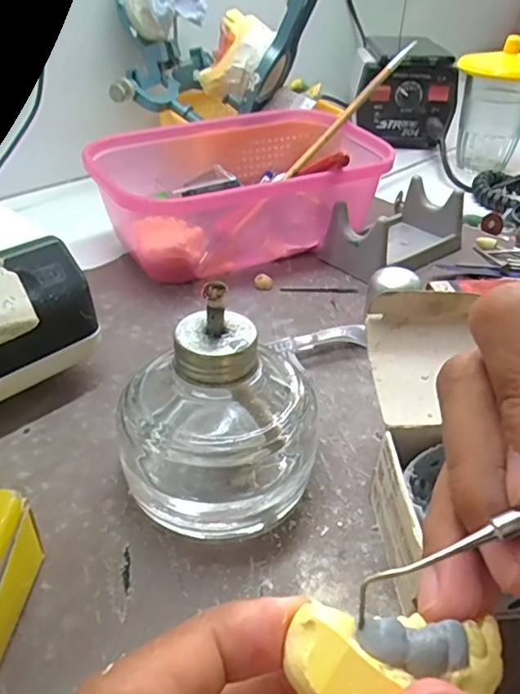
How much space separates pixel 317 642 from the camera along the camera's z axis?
0.105m

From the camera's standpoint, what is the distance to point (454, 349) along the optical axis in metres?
0.226

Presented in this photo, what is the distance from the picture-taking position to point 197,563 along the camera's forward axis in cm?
19.4

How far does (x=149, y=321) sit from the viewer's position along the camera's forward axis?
0.313 meters

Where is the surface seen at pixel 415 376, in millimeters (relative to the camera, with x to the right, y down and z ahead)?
(61, 11, 217)

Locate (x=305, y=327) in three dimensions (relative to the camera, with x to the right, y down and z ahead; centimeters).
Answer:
(2.6, -1.1, 31.5)

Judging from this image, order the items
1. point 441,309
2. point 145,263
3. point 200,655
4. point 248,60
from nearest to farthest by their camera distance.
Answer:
point 200,655, point 441,309, point 145,263, point 248,60

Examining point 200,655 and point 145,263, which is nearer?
point 200,655

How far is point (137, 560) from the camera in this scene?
0.194 m

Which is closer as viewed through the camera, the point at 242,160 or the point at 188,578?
the point at 188,578

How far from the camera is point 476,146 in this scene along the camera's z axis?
55.7cm

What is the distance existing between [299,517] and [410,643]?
102mm

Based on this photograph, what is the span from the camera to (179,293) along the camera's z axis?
34.5 centimetres

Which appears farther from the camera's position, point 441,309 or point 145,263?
point 145,263

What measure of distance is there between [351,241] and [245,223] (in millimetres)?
70

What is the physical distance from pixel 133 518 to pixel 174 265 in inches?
6.84

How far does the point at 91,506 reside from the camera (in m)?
0.212

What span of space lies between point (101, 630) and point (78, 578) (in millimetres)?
21

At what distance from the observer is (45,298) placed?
236mm

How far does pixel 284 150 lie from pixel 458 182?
6.90 inches

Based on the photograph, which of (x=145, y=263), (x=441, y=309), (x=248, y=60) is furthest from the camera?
(x=248, y=60)

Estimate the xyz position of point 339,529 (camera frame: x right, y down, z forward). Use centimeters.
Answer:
(3.0, 6.8, 20.6)

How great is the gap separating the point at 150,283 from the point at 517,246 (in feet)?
0.863
